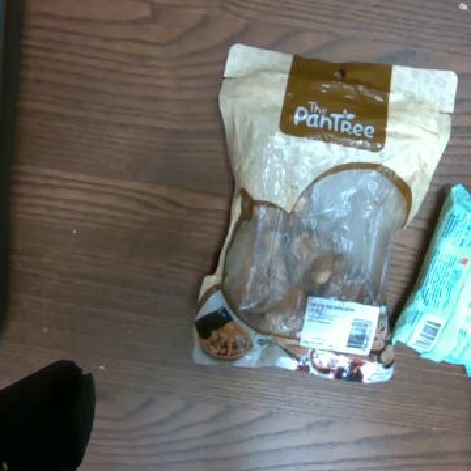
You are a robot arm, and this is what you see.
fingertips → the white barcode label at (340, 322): 194 millimeters.
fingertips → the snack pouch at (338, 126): 210 millimeters.
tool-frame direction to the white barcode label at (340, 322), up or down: Down.
